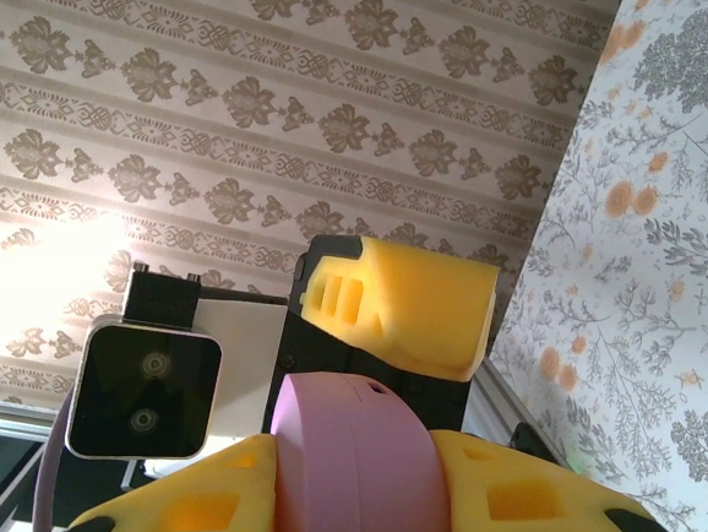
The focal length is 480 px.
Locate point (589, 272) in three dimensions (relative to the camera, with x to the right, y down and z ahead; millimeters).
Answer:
(264, 8, 535)

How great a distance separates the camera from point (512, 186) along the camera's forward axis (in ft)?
2.387

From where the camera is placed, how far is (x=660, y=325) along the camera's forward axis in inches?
16.60

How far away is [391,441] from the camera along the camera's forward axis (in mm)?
76

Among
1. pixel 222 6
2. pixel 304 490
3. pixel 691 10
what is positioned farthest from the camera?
pixel 222 6

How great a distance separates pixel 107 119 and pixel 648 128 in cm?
66.4

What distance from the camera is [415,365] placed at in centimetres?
11.1

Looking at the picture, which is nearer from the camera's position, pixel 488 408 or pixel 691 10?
pixel 691 10

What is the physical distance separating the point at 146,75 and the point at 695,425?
2.352 feet

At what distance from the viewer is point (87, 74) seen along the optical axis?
63.3cm

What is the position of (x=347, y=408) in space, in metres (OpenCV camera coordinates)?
(-0.001, 0.024, 0.082)

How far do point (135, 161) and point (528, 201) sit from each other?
581mm

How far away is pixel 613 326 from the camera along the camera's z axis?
479mm

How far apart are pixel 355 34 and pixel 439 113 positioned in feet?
0.514

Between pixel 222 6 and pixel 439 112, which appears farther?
pixel 439 112

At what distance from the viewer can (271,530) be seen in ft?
0.225

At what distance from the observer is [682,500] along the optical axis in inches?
14.25

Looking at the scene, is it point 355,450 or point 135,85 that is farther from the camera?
point 135,85

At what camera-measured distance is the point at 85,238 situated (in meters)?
0.694

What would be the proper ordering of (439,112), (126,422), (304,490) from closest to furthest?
(304,490) < (126,422) < (439,112)

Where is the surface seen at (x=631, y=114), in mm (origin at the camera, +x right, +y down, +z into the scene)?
(305, -166, 526)

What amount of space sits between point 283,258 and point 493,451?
0.661m

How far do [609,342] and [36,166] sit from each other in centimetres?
75.6
